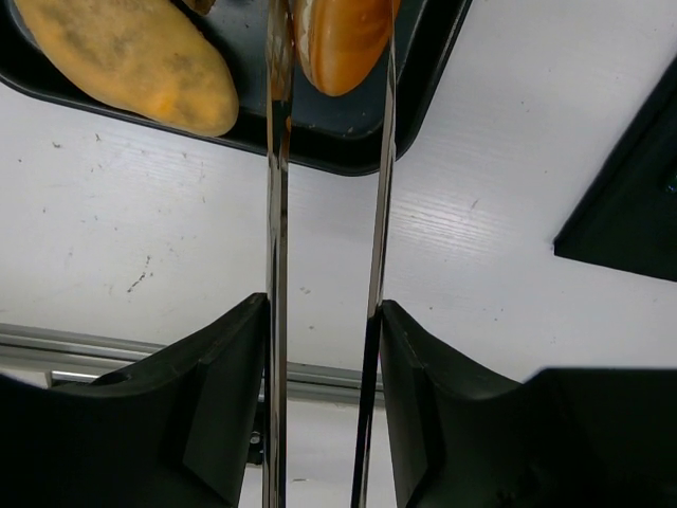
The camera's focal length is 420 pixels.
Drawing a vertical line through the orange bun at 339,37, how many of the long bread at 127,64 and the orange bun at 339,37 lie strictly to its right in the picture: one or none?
None.
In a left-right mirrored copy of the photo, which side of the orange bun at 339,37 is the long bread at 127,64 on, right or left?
Right.
